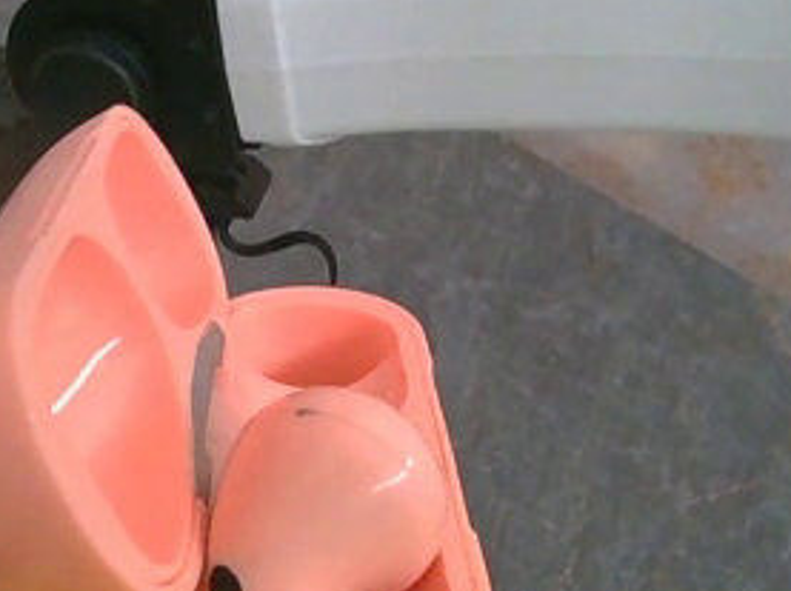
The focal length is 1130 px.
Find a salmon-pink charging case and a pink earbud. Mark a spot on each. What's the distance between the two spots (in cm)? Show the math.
Salmon-pink charging case: pixel (44, 461), depth ≈ 5.6 cm
Pink earbud: pixel (329, 509), depth ≈ 6.6 cm
Gap in the image plane ≈ 1.5 cm
Depth gap = 6.6 − 5.6 = 1.0 cm
Distance = √(gap in the image plane² + depth gap²) = √(1.5² + 1.0²) = 1.8 cm
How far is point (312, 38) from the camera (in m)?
0.296
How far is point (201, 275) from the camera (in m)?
0.105
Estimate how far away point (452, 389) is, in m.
0.620
